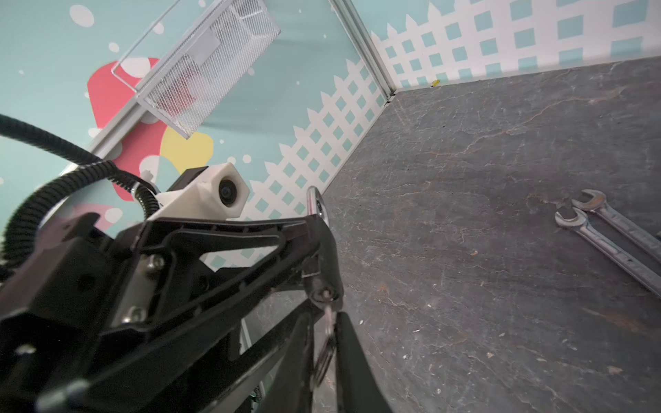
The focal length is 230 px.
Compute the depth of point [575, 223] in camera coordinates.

0.259 metres

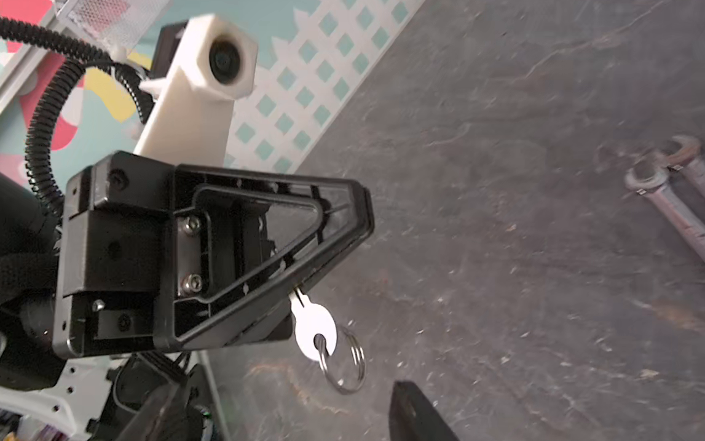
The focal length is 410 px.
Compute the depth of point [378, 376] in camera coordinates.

0.424 metres

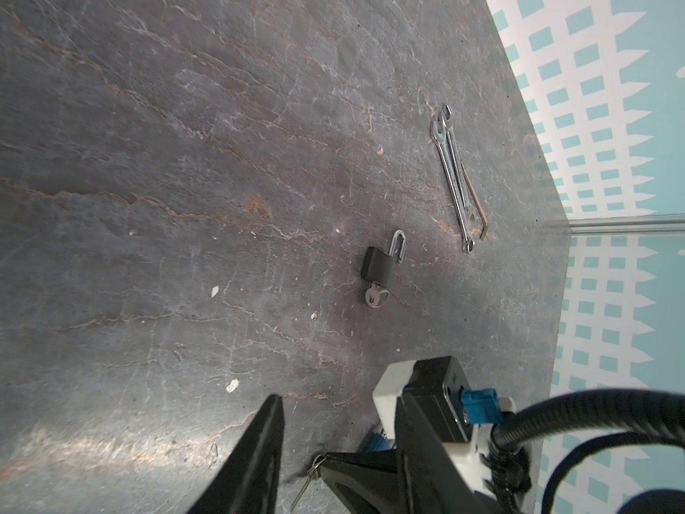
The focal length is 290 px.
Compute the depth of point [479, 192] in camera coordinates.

0.418 metres

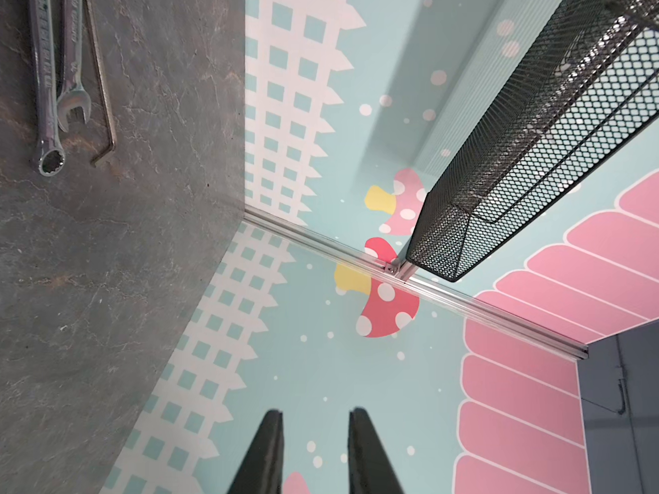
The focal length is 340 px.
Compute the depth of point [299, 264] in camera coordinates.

0.862 metres

